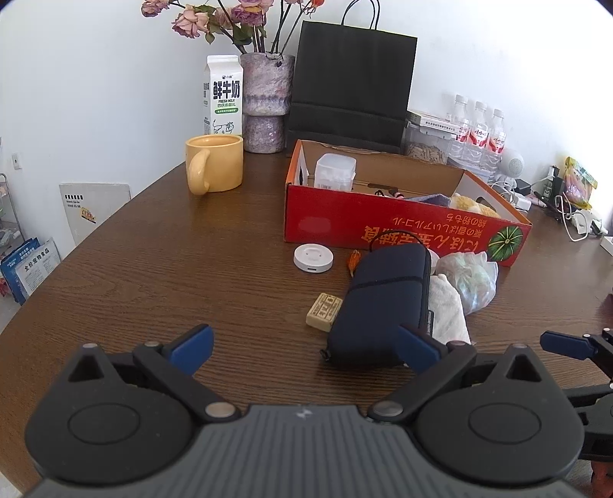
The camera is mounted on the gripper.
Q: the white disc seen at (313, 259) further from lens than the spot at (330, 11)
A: no
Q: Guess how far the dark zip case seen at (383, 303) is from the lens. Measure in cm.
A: about 20.2 cm
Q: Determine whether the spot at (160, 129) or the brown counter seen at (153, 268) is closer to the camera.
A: the brown counter seen at (153, 268)
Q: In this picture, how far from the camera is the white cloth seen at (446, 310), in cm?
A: about 19.4 cm
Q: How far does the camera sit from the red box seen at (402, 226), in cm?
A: about 30.5 cm
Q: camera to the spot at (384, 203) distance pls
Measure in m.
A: about 0.289 m
